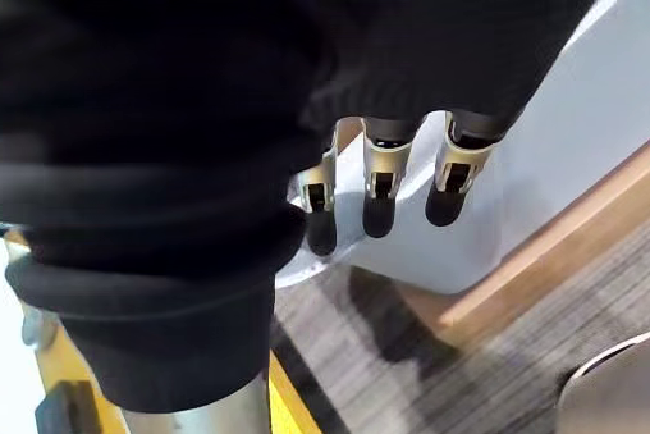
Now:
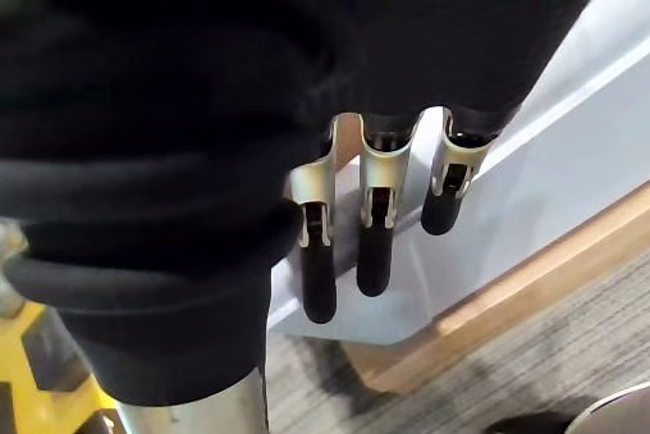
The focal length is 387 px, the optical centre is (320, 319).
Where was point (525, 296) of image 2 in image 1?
[595, 228]
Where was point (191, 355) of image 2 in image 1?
on the gripper
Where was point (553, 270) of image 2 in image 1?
[625, 195]
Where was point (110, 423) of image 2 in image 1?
hidden
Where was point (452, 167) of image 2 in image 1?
on the gripper
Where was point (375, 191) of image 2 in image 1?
on the gripper
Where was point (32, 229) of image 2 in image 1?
on the gripper
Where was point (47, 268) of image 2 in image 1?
on the gripper
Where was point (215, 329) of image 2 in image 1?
on the gripper
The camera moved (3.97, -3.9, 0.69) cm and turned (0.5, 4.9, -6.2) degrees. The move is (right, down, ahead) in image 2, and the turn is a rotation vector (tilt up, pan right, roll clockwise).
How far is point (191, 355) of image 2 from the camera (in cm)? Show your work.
Match in image 1: it moves with the camera, so can't triangulate
Estimated depth ≈ 9.7 cm
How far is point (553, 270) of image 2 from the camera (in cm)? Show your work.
Match in image 1: (625, 195)
Lens distortion: small
Without the rotation = (625, 195) rotated by (-0.5, -4.9, 6.2) degrees = (584, 236)
Parallax in y = 236 - 270 = -34 px
Pixels from centre = 236 - 319 = -83 px
Depth = (focal length · move down - pixels from centre · move ahead) / parallax = (387 · (-3.9) - (-83) · 0.69) / (-34) = (-1509.3 - (-57.27)) / (-34) = -1452.03 / (-34) = 42.7 cm
